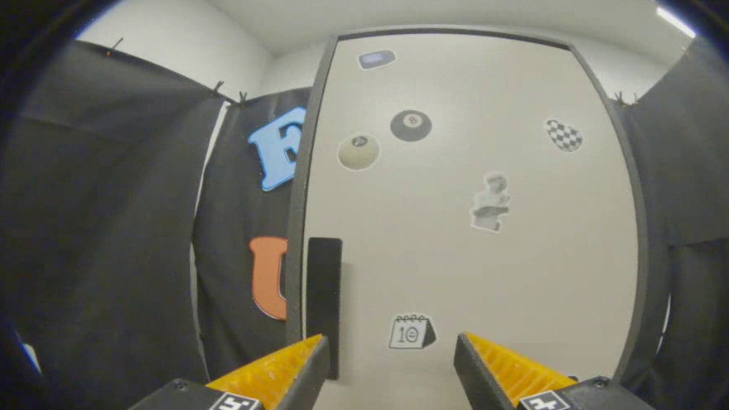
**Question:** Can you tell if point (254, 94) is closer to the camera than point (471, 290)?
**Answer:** no

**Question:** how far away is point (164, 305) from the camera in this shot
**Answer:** 78.1 cm

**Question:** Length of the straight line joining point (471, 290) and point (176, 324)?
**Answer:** 117.0 cm

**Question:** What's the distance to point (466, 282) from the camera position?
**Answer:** 21.4 cm

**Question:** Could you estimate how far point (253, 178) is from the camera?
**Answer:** 106.3 cm

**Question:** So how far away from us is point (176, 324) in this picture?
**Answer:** 79.5 cm

